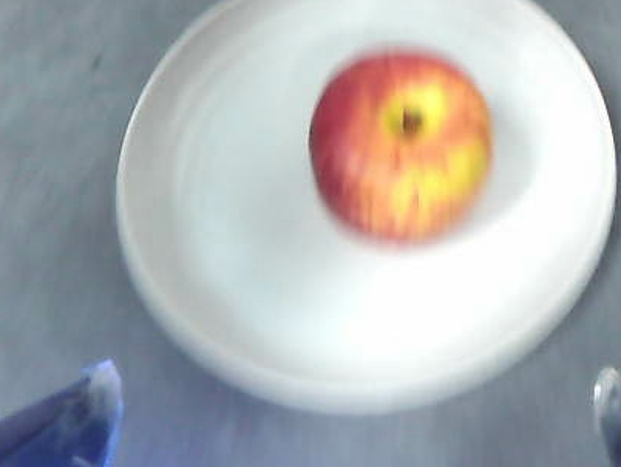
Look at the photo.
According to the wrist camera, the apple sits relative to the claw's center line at 1 in up.
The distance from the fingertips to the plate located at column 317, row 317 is 6 in.
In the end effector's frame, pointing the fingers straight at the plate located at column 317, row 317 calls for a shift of 1 in left and 2 in down.
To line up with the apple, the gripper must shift right.
